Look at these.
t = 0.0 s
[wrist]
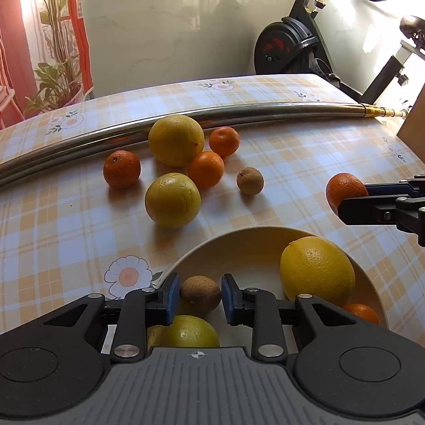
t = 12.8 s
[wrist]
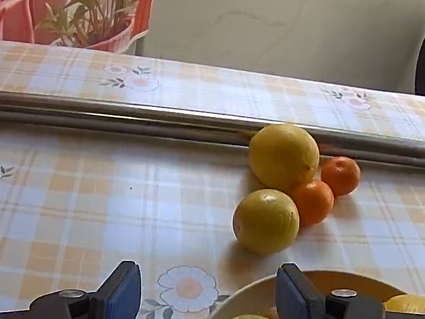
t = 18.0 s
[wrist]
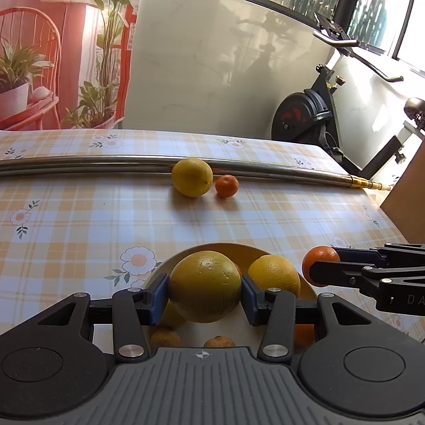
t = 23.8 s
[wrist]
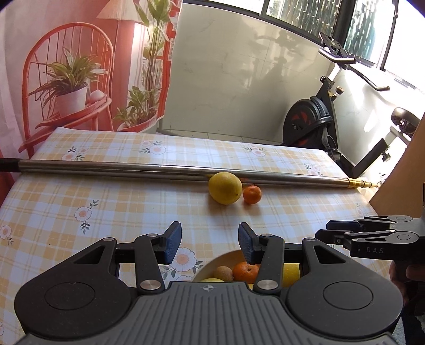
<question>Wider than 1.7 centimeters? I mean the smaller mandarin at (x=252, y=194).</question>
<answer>Yep.</answer>
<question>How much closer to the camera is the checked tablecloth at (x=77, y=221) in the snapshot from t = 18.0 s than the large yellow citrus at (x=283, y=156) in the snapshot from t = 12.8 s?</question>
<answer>9.1 centimeters.</answer>
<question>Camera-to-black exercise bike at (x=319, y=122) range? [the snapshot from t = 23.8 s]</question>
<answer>Approx. 107.5 centimeters.</answer>
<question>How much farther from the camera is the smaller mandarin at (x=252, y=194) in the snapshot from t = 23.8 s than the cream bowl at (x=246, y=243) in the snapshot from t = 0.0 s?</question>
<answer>16.9 centimeters.</answer>
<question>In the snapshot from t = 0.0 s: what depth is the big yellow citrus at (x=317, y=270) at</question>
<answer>Approx. 14.7 centimeters.</answer>
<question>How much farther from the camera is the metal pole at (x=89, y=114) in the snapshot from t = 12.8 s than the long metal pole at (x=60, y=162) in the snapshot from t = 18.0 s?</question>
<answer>8.5 centimeters.</answer>
